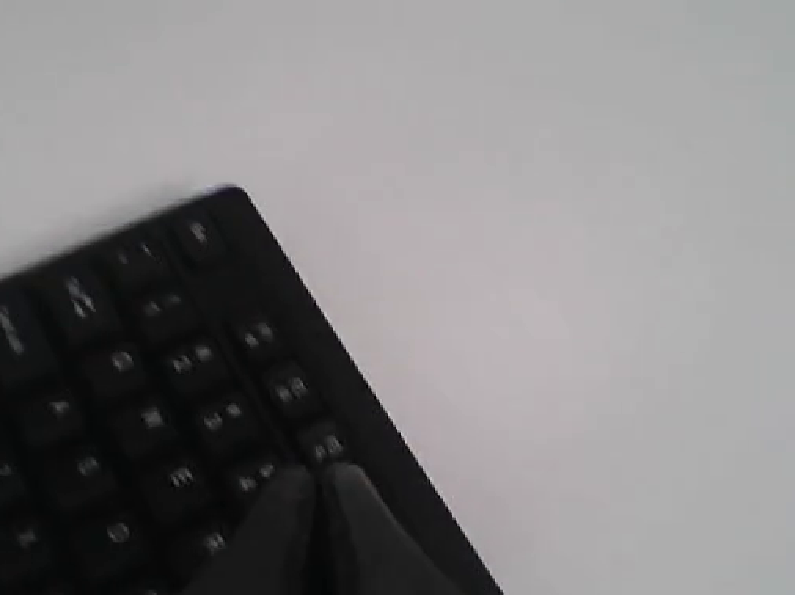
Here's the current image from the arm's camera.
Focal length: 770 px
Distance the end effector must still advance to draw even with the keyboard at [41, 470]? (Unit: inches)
About 2.8 in.
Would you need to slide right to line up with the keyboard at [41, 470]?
nope
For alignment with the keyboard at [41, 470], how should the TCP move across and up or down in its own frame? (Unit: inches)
2.6 in to the left, then 0.9 in down.
